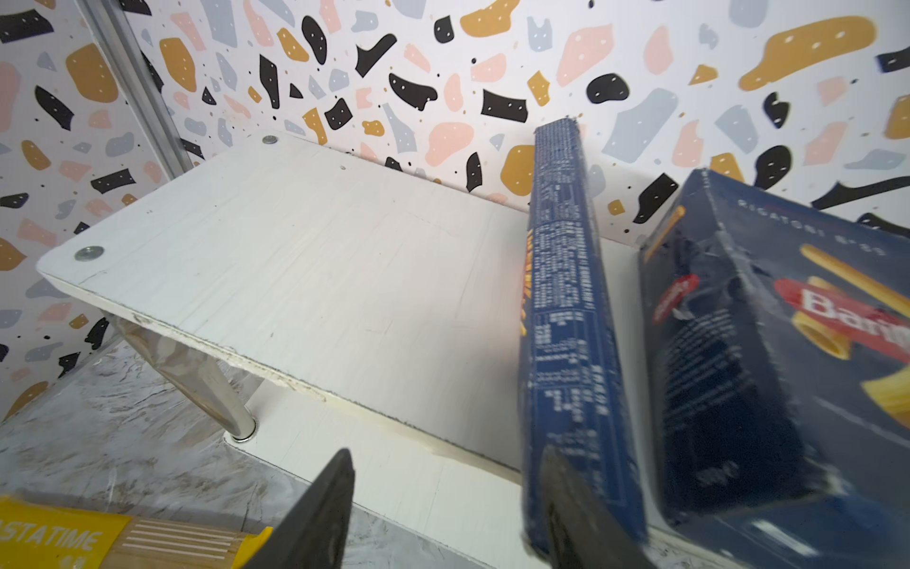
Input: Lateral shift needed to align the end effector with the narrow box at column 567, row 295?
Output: Laterally, the narrow box at column 567, row 295 lies away from the gripper tips by 5.4cm to the right.
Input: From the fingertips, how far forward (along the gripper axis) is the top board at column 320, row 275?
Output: To be level with the top board at column 320, row 275, the gripper must still advance 12.1cm.
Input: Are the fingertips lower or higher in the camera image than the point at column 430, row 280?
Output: The fingertips are lower in the camera image.
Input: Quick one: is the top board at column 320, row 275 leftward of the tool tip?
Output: yes
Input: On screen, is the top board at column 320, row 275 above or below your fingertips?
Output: In the image, the top board at column 320, row 275 is above the fingertips.
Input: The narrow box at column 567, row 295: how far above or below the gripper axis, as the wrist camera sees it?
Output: From the hand camera's perspective, the narrow box at column 567, row 295 is offset from the gripper centerline by 1.9cm up.
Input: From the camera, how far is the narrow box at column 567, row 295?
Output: The estimated depth of the narrow box at column 567, row 295 from the camera is 14.1cm.
